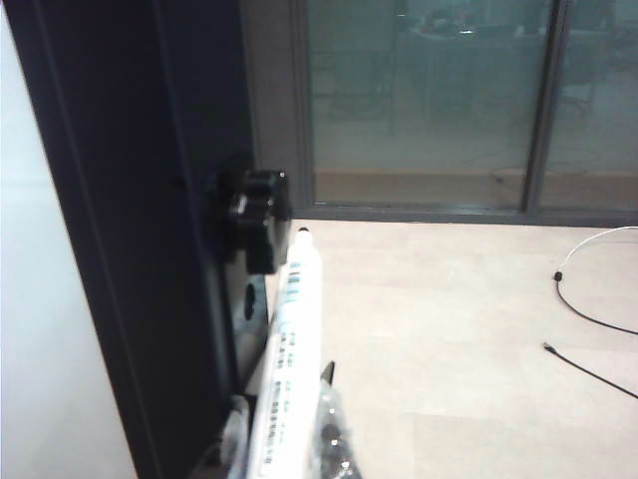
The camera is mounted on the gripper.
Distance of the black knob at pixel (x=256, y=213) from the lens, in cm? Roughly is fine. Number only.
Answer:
9
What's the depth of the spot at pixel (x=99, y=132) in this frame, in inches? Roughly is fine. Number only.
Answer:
3
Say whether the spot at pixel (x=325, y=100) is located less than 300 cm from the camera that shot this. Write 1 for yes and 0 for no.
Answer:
1
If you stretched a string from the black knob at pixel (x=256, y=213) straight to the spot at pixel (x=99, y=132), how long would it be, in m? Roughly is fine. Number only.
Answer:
0.03
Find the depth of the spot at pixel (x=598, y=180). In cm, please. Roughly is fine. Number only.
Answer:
181
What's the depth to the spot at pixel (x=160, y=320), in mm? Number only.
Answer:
91
